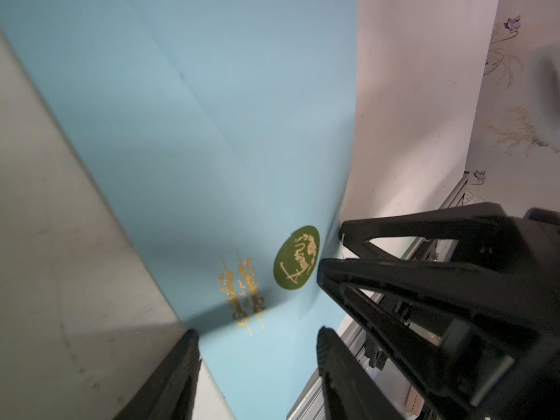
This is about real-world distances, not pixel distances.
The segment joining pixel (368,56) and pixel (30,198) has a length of 14.8 cm.
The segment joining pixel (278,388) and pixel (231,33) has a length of 17.3 cm.
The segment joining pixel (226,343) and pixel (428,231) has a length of 12.0 cm.
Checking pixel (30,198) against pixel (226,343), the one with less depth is pixel (30,198).
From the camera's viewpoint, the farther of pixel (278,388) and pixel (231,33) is pixel (278,388).
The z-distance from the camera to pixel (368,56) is 12.7 cm.
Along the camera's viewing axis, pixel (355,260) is 11.9 cm out.
